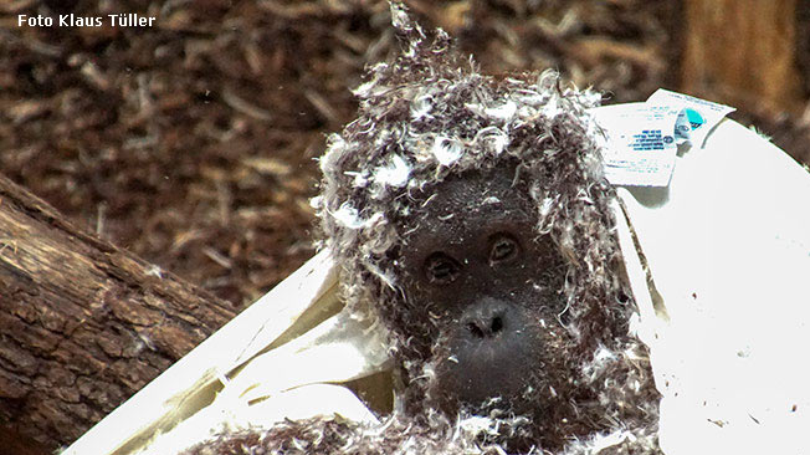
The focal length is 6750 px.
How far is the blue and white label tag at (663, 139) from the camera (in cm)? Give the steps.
Endpoints: (595, 110), (735, 110)
Real size ≈ 11.3 cm
Size in pixels = 735 − 595 = 140 px
Distance from the camera = focal length × real size / size in pixels = 6750 × 11.3 / 140 = 544.8 cm
